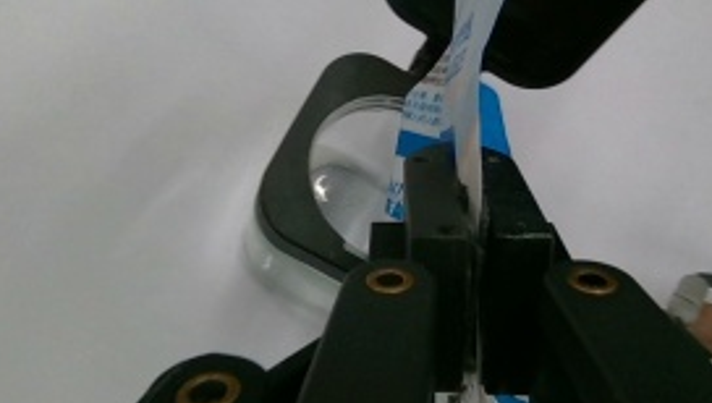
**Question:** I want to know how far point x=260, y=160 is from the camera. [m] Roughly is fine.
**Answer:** ~0.26 meters

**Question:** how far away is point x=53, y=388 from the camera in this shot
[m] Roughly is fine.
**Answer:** ~0.21 meters

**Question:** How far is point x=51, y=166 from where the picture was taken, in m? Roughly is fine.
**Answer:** ~0.24 meters

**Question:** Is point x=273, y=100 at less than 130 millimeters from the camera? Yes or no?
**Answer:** no

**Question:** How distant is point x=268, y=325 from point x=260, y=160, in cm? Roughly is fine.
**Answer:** ~7 centimeters

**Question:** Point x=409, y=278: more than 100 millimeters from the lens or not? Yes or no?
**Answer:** no

